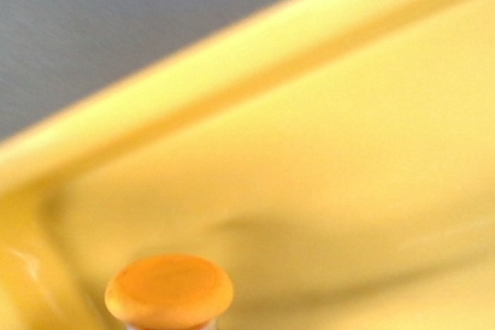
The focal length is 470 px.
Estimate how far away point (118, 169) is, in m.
0.180
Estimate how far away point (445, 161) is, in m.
0.170
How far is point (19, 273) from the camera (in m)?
0.175
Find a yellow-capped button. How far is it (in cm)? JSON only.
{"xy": [168, 296], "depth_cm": 13.5}
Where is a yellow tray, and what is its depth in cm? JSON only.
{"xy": [363, 148], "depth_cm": 17.1}
